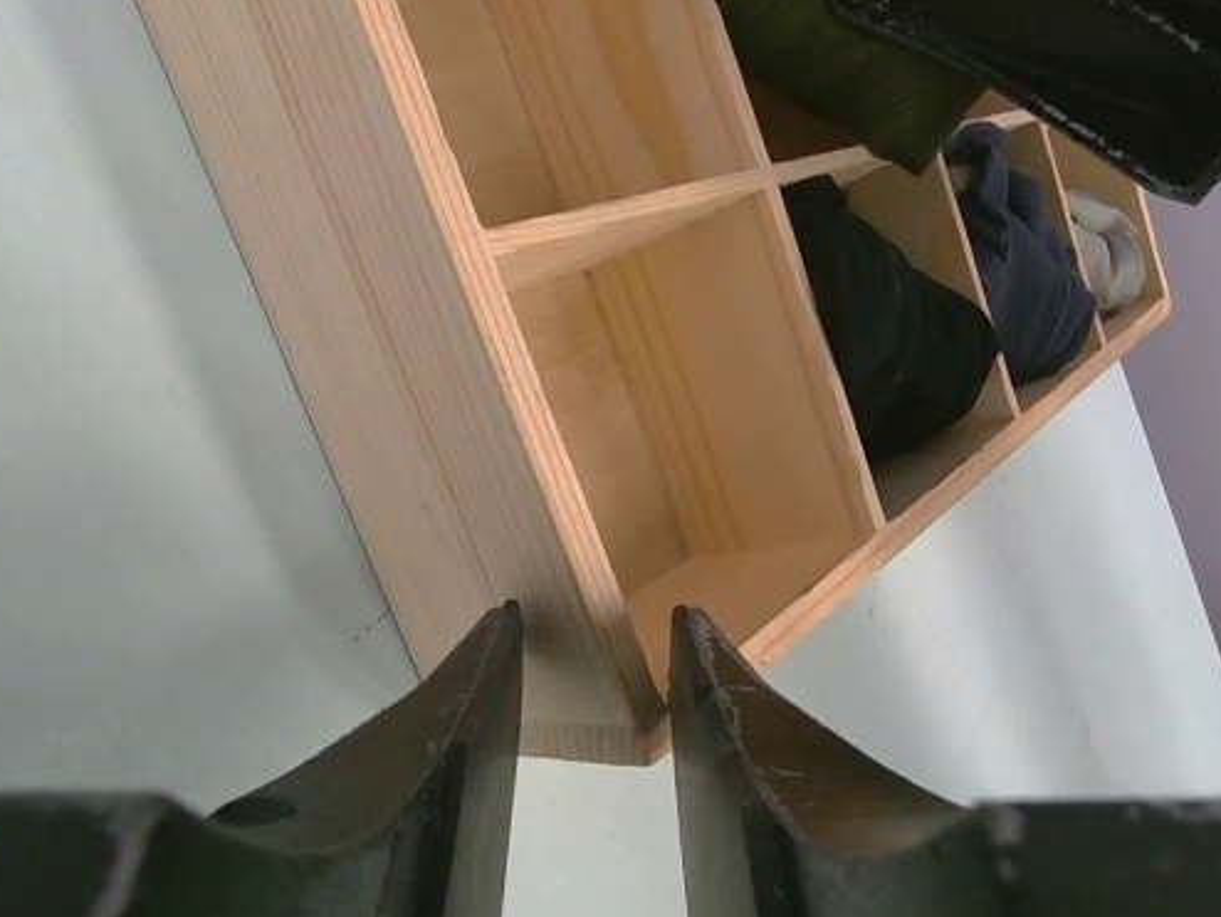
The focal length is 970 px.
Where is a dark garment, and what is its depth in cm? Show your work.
Pixel: (1044, 305)
Endpoints: (982, 125), (1062, 366)
Span in pixels = √((1062 − 982)² + (366 − 125)²) = 254 px
Real span ≈ 7.1 cm
Distance = focal length × real span / span in pixels = 970 × 7.1 / 254 = 27.1 cm
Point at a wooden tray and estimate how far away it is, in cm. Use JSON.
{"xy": [483, 137], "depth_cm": 20.7}
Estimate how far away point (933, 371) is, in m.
0.235
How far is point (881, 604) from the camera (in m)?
0.294
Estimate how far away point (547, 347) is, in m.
0.212
